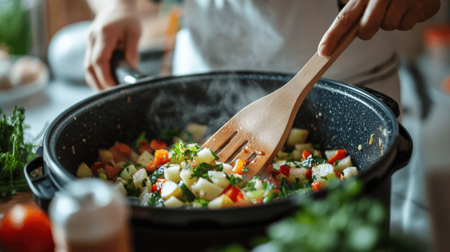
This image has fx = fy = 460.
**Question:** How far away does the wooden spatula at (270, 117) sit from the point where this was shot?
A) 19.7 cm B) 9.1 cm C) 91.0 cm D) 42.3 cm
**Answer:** D

